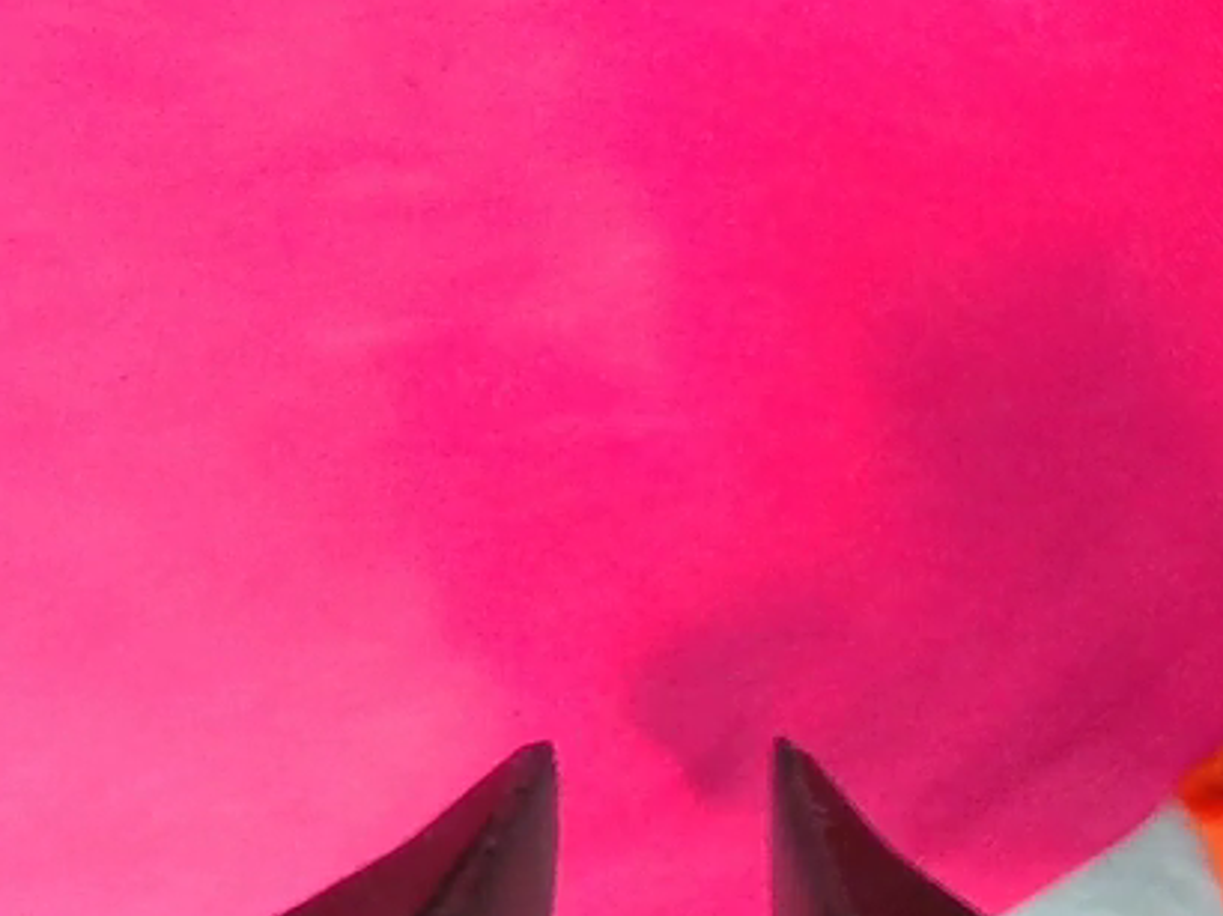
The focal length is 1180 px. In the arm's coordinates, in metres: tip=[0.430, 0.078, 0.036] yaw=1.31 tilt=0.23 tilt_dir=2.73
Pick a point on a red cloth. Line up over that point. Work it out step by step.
Red cloth: at (314, 362)
Where the gripper would land: (659, 691)
Gap right in the image ≈ -0.039 m
Gap up in the image ≈ 0.048 m
Image right, in the arm's axes = (cos(yaw), sin(yaw)) = (cos(1.31), sin(1.31)) = (0.258, 0.966)
Image up, in the arm's axes = (-sin(yaw), cos(yaw)) = (-0.966, 0.258)
Move = gap right × image right + gap up × image up = -0.039 × (0.258, 0.966) + 0.048 × (-0.966, 0.258) = (-0.056, -0.025) m
Goal = tip + move = (0.430, 0.078) + (-0.056, -0.025) = (0.374, 0.053) m
Length of the move = √((-0.056)² + (-0.025)²) = 0.061 m
Lined up before the move (within 0.02 m)? 0.061 ≥ 0.02, so no
